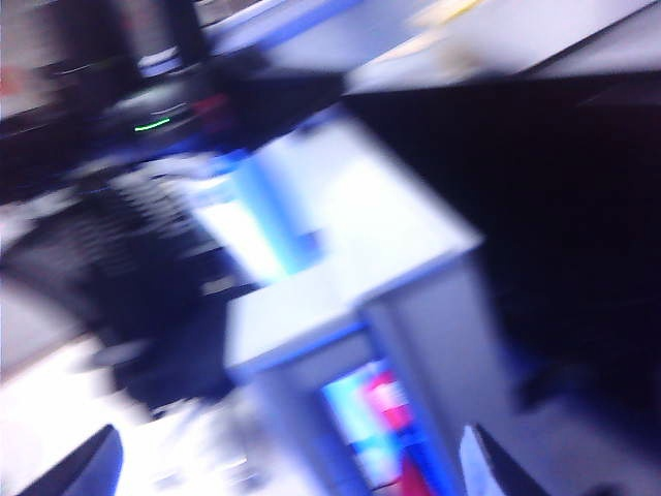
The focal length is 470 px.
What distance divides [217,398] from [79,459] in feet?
4.330

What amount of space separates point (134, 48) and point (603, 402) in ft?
1.300

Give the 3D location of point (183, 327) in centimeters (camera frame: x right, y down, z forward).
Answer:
(-48.2, 25.4, 148.3)

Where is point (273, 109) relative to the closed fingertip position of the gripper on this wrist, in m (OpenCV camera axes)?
(-0.031, -0.124, 0.201)

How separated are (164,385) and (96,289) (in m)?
0.332

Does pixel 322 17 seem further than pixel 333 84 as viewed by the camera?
Yes

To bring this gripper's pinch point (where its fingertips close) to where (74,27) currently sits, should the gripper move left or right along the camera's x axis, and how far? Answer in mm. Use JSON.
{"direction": "left", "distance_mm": 161}

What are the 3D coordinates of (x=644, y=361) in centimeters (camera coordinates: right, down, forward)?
(20.6, 7.7, 31.4)

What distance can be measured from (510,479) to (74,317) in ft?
4.771

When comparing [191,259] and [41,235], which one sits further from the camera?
[191,259]

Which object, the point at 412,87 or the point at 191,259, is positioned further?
the point at 191,259

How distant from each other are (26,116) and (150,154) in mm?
92

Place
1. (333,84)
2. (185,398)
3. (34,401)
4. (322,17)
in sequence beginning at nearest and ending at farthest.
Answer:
(333,84) → (322,17) → (185,398) → (34,401)

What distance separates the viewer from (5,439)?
2100 mm

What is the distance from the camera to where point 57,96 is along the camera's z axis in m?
0.327

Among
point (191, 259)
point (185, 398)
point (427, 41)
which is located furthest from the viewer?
point (191, 259)

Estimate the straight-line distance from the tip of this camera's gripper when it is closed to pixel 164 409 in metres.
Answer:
1.406

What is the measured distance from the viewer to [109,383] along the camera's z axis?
4.323 feet

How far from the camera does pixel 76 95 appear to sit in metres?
0.325

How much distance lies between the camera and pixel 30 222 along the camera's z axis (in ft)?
4.347

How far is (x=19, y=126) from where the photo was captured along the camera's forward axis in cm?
33.2

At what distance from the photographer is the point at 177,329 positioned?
1483 mm

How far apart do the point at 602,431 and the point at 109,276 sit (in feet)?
4.454

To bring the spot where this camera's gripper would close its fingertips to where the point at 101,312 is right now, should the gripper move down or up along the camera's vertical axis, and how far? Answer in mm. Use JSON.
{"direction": "down", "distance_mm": 147}

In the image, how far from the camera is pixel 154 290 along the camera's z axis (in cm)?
146.9

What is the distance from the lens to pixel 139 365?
4.471ft

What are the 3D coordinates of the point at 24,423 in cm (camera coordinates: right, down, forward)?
(-144.1, 81.6, 216.8)
